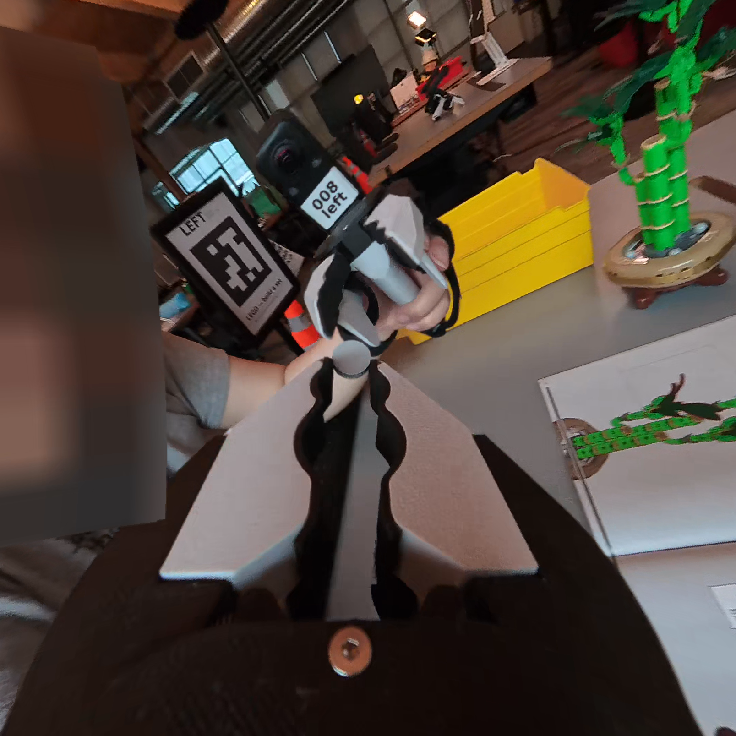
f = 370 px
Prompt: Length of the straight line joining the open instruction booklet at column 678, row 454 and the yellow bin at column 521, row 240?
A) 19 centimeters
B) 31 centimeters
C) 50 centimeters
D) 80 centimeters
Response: B) 31 centimeters

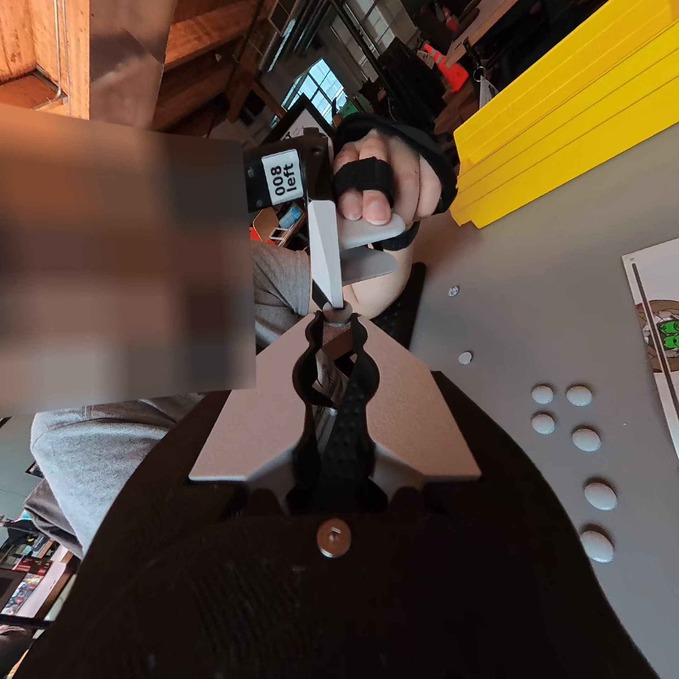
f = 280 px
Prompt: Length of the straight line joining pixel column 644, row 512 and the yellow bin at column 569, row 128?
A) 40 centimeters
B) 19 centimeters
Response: A) 40 centimeters

